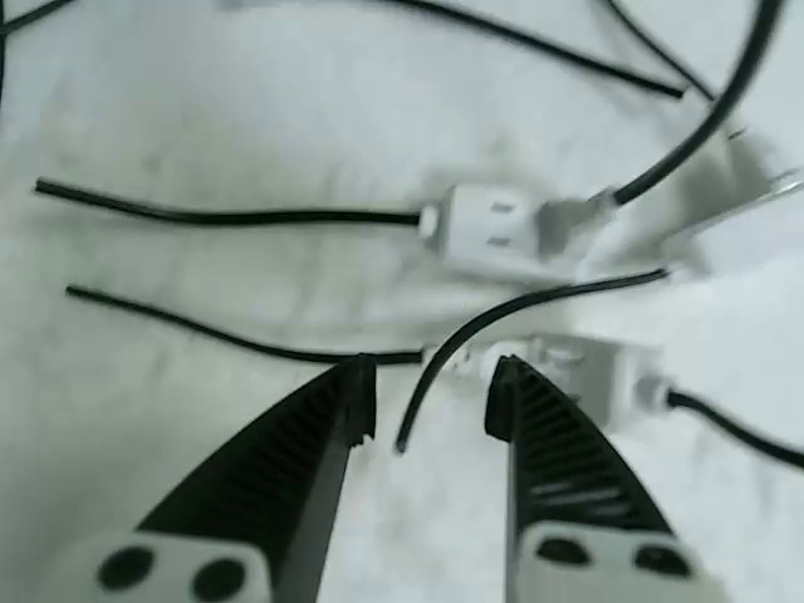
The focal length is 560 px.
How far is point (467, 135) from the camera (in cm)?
21.5
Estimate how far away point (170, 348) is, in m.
0.205
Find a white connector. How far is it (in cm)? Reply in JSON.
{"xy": [490, 231], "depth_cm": 20.5}
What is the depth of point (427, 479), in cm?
20.4
